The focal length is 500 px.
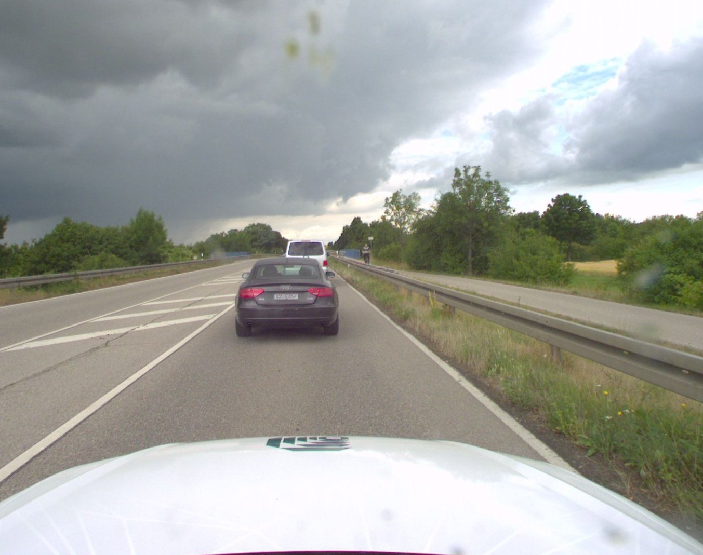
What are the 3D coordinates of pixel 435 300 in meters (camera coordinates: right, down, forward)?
(1.52, 0.42, 9.74)

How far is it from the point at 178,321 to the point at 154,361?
4.19 m

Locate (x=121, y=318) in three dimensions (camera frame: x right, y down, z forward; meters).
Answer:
(-5.42, 0.95, 11.39)

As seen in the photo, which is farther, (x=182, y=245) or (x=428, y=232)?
(x=182, y=245)

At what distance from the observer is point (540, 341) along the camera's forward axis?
619 cm

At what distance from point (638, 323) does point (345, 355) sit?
6489 mm

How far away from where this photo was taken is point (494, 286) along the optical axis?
20.5 meters

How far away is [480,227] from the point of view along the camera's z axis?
27.1 metres

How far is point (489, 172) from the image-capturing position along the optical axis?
2856 centimetres

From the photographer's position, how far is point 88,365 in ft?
21.4

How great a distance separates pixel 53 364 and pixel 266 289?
3246mm

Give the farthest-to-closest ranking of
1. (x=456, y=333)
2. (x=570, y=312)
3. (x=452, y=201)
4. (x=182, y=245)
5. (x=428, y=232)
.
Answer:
(x=182, y=245) > (x=428, y=232) > (x=452, y=201) > (x=570, y=312) > (x=456, y=333)

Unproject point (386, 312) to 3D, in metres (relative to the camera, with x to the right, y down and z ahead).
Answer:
(0.76, 0.80, 12.03)

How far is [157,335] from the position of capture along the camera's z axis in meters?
8.97

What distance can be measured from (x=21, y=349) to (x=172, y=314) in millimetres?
4394

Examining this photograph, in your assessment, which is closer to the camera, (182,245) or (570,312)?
(570,312)

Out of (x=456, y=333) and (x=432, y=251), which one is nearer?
(x=456, y=333)

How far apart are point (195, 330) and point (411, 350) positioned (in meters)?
4.32

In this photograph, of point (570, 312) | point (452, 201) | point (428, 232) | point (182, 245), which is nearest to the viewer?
point (570, 312)

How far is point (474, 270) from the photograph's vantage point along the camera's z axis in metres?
29.4

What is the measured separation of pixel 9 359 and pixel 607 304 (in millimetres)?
13430

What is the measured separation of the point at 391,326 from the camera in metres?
10.0

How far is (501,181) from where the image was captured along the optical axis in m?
27.2
